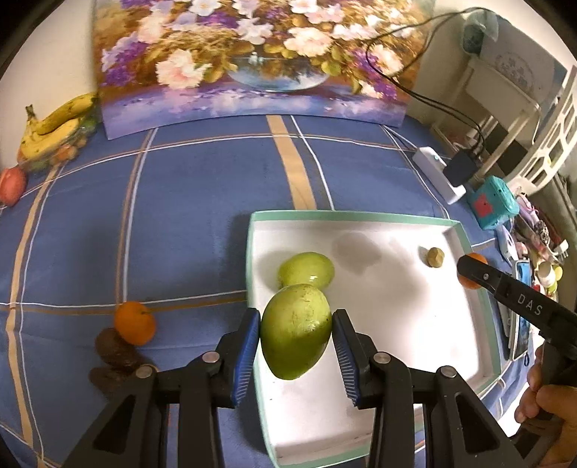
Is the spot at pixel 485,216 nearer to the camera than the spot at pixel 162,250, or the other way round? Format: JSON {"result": "spot at pixel 162,250"}
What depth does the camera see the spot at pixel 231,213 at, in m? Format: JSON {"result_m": 0.237}
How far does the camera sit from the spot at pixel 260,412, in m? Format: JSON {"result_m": 0.124}
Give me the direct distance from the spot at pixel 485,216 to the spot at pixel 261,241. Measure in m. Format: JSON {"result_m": 0.399}
